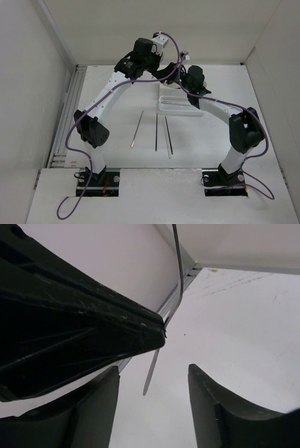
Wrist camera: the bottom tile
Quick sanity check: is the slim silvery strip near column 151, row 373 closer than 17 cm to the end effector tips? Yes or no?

No

